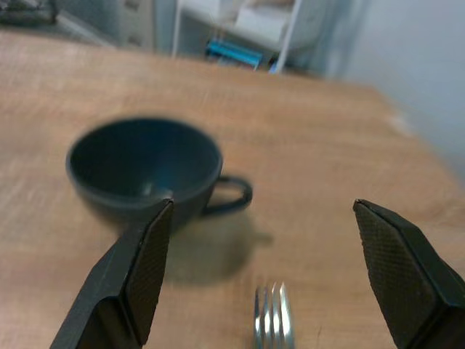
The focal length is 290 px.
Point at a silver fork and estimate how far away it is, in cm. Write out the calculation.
Position in the image: (273, 331)
Endpoints: (254, 316), (290, 316)
Span in pixels = 290 − 254 = 36 px
True span ≈ 2.3 cm
Depth = focal length × true span ÷ span in pixels = 290 × 2.3 ÷ 36 = 18.5 cm
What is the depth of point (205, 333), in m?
0.175
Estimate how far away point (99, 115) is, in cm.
35.0
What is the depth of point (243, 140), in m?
0.349
